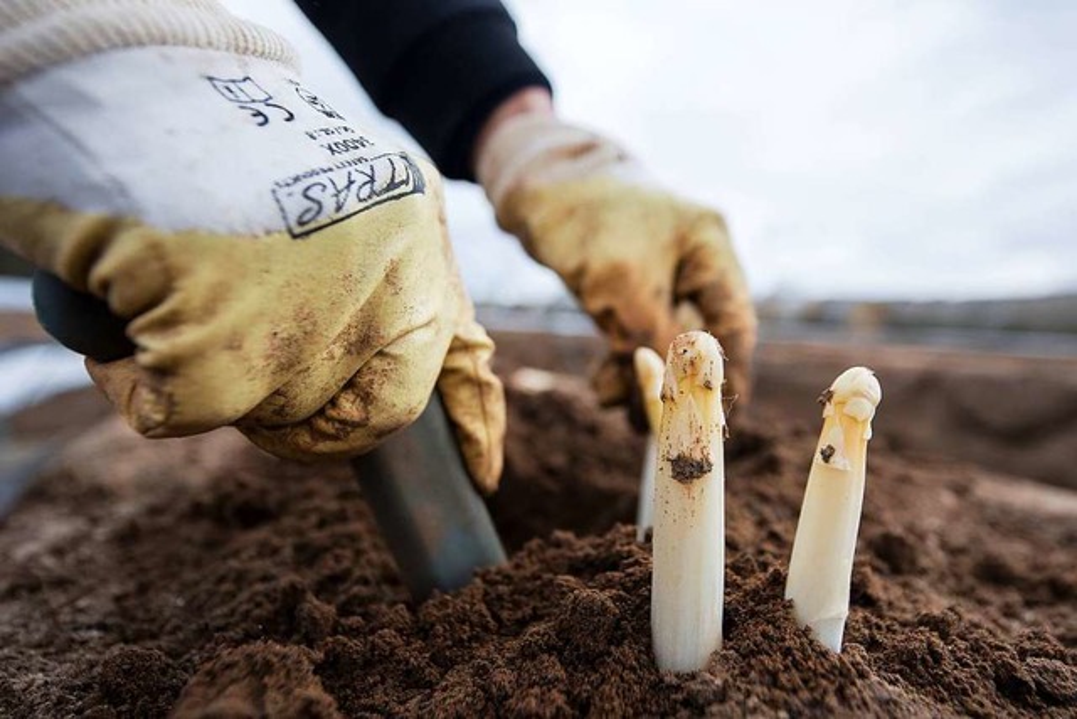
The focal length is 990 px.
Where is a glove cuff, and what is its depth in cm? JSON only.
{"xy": [547, 157], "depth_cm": 51.8}
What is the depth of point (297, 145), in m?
0.301
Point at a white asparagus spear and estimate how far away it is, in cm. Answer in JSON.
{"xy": [689, 507], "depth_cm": 28.6}
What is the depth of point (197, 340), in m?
0.277
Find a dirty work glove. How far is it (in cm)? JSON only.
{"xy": [618, 246], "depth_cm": 49.9}
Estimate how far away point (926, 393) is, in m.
0.702
